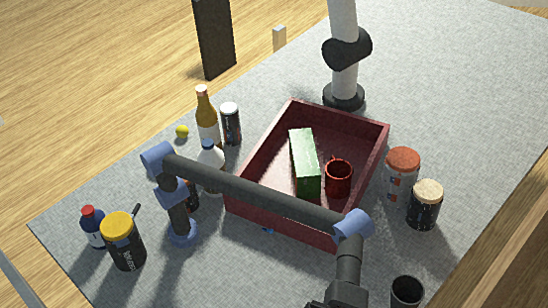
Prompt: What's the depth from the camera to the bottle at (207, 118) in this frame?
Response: 1.304 metres.

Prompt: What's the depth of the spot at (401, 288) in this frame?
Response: 1.072 metres.

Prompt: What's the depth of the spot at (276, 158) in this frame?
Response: 1.388 metres.

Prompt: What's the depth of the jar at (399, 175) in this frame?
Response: 1.170 metres.

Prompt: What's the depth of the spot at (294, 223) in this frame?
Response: 1.163 metres.

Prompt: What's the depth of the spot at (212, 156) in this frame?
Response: 1.210 metres.

